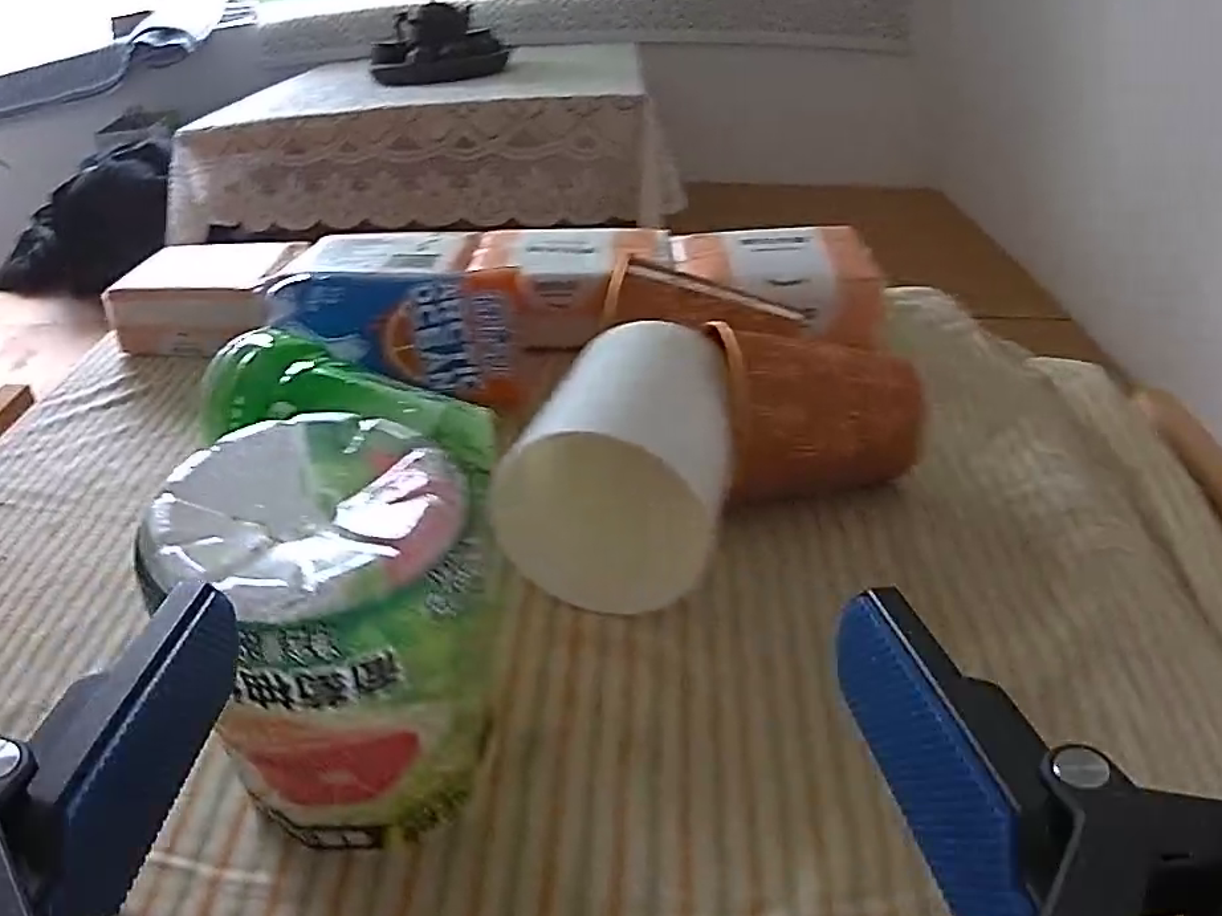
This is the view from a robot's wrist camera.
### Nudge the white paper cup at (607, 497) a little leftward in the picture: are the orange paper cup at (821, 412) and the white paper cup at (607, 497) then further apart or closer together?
further apart

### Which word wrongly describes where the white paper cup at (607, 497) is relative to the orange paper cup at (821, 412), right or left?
right

